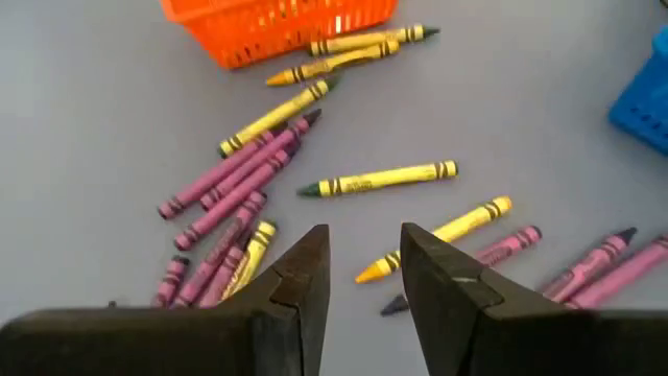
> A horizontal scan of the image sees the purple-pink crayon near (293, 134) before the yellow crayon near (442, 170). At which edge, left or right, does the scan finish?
right
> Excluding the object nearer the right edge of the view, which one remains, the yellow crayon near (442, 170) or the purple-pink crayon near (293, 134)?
the purple-pink crayon
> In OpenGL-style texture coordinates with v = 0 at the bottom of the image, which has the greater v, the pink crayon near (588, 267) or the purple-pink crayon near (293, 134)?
the purple-pink crayon
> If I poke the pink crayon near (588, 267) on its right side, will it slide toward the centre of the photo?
yes
